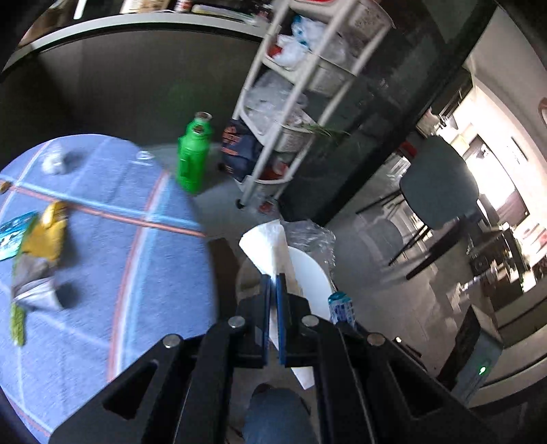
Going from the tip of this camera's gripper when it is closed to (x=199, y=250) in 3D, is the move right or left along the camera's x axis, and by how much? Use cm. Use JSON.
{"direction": "left", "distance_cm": 9.0}

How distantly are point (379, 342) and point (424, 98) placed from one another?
0.742 m

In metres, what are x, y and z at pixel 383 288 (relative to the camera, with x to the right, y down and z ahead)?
(0.709, 0.402, 1.191)

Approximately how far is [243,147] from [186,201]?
2.174ft

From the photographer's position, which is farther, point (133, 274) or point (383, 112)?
point (383, 112)

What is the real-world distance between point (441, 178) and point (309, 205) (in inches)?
31.94

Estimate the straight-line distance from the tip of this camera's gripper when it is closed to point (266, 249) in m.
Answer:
0.021

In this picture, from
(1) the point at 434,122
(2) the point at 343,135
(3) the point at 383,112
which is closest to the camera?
(3) the point at 383,112

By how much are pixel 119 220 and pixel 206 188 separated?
84.6cm

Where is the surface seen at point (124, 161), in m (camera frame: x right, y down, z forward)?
(-0.240, -0.105, 0.264)

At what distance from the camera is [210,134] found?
2.655 feet

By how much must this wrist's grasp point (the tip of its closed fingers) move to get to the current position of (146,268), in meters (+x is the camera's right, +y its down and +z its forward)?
(-0.144, 0.013, 0.073)

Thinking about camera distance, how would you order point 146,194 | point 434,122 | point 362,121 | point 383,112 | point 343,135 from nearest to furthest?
point 146,194 → point 383,112 → point 362,121 → point 343,135 → point 434,122

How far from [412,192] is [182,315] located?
1347 millimetres

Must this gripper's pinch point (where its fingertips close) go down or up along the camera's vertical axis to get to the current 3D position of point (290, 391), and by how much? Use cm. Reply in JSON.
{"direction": "down", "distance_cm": 27.8}

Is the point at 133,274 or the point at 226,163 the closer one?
the point at 133,274

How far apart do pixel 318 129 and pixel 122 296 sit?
78.5cm

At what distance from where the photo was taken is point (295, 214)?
105.4 centimetres

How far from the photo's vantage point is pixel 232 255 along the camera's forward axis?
629 mm

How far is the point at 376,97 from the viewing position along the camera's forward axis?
0.560m

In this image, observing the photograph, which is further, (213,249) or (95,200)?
(213,249)

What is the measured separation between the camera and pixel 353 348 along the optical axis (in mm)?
70

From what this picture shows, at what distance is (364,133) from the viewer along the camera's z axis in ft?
2.115

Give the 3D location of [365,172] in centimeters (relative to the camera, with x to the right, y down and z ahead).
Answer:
(34.5, -20.4, 71.9)

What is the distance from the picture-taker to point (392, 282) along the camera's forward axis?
1.262 m

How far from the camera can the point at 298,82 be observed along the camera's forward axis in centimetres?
55.0

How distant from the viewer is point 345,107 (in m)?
0.671
